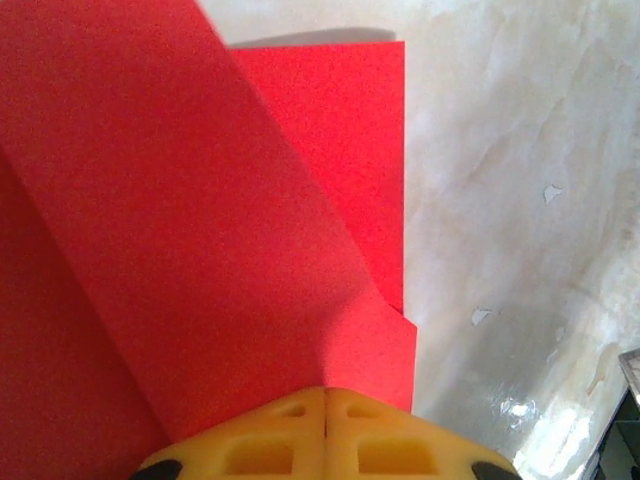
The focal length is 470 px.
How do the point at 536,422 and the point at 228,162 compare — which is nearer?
the point at 228,162

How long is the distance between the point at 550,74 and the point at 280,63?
0.103 m

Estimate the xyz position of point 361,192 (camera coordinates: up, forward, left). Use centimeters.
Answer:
(0.9, 8.7, -0.8)

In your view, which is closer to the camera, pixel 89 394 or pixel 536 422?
pixel 89 394

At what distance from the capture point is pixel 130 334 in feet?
0.206

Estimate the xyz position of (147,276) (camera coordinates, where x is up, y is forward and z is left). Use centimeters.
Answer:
(-0.5, 6.2, 2.3)

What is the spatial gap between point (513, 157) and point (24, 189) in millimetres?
120

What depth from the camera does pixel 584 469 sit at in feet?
0.973

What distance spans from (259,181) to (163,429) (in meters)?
0.040

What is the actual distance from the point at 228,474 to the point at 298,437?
0.011 meters

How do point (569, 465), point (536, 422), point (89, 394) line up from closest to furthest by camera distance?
point (89, 394) < point (536, 422) < point (569, 465)

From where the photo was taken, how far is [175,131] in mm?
60

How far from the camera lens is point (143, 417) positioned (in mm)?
67

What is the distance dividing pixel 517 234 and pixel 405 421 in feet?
0.295

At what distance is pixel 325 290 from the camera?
85mm

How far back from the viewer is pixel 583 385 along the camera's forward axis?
0.808ft

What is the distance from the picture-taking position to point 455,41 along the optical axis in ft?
0.332

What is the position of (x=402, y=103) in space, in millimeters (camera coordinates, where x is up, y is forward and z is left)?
(26, 88, -16)

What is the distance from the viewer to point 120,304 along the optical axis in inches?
2.40

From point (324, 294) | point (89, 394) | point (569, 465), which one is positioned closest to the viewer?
point (89, 394)

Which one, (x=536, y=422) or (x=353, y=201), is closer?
(x=353, y=201)

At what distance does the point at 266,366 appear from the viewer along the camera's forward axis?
8.0cm
